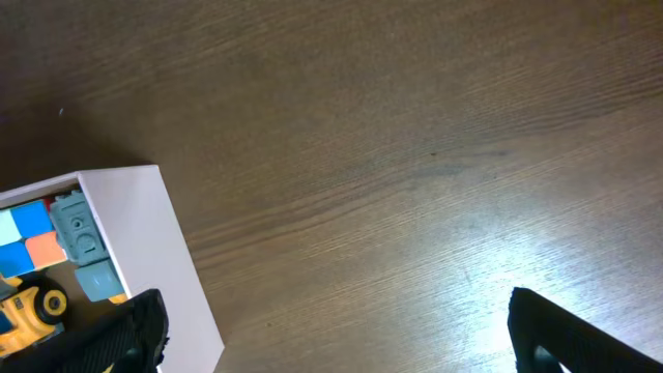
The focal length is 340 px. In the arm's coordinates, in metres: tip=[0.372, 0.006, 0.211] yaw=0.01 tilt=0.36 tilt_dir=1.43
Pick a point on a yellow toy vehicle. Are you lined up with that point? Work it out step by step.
Yellow toy vehicle: at (33, 309)
Where the gripper would land: (316, 205)
Offset right in the image ≈ -0.232 m
Offset up in the image ≈ -0.082 m
Image right, in the arm's axes = (cos(yaw), sin(yaw)) = (cos(0.01), sin(0.01)) = (1.000, 0.010)
Image up, in the arm's axes = (-sin(yaw), cos(yaw)) = (-0.010, 1.000)
Move = offset right * image right + offset up * image up = -0.232 * (1.000, 0.010) + (-0.082) * (-0.010, 1.000) = (-0.231, -0.084) m
Goal = tip + move = (0.372, 0.006) + (-0.231, -0.084) = (0.141, -0.078) m
Length of the move = sqrt((-0.231)^2 + (-0.084)^2) = 0.246 m
Lined up (within 0.02 m)? 0.246 >= 0.02, so no
